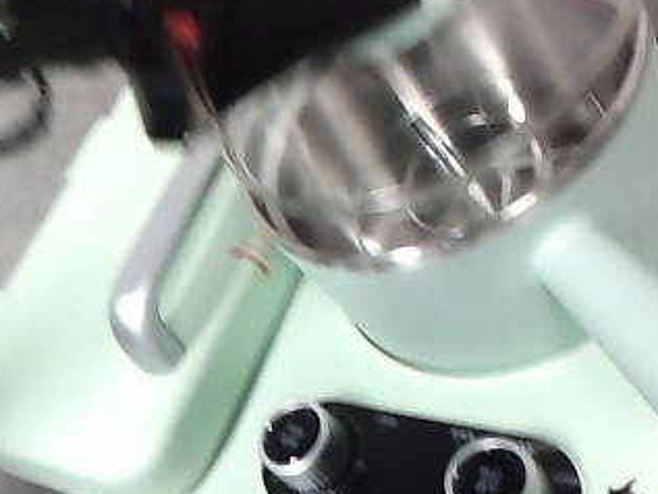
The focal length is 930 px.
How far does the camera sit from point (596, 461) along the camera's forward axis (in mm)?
326

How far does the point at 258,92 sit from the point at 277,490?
16.3 centimetres

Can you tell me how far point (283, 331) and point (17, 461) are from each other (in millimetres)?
141

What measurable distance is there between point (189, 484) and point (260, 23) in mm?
202

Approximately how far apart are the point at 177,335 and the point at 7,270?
1.060 ft

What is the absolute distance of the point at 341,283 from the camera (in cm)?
33.5

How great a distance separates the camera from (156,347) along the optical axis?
39.4 cm

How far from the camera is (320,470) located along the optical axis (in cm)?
35.9

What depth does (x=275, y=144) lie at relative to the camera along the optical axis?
37.7 centimetres

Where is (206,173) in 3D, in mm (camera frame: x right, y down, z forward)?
(-55, -33, 416)

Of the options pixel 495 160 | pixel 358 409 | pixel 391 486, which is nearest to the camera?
pixel 495 160

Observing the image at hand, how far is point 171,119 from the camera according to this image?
313 mm

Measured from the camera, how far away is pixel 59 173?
717 millimetres

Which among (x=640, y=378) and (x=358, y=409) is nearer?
(x=640, y=378)

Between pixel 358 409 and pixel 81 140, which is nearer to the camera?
pixel 358 409

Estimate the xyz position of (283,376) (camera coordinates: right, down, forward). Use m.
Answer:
(-0.020, 0.058, 0.414)

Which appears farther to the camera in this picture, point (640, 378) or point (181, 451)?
point (181, 451)

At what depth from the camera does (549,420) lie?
343 mm

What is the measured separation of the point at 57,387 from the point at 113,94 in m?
0.371

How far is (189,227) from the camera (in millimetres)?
408

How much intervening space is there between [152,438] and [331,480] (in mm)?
79

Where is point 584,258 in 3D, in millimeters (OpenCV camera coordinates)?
(80, 4, 299)

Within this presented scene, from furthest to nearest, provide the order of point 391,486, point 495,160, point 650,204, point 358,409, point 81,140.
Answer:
point 81,140, point 358,409, point 391,486, point 650,204, point 495,160
